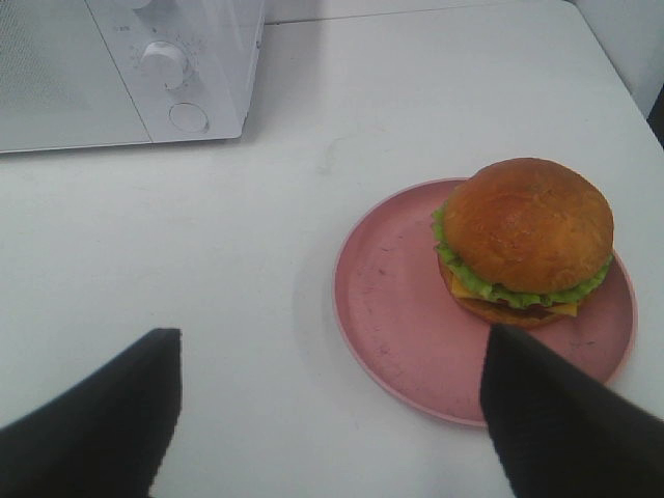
The estimated depth of the pink plate seen at (389, 312) from the camera is 0.394 m.
Going straight from the pink plate seen at (389, 312) to the burger seen at (524, 239) covers 0.121 m.
Taking depth into account, the surface at (249, 56) and the surface at (423, 340) are 0.362 m apart.
The burger seen at (524, 239) has a depth from the camera of 0.317 m.
Between the surface at (388, 86) and the surface at (153, 453), the one that lies farther from the camera is the surface at (388, 86).
The distance from the camera to the surface at (390, 458) exceeds that to the surface at (615, 474) by 0.262 m.
The surface at (423, 340) lies at roughly 0.378 m from the camera.
The surface at (615, 474) and the surface at (388, 86) sit about 0.544 m from each other.
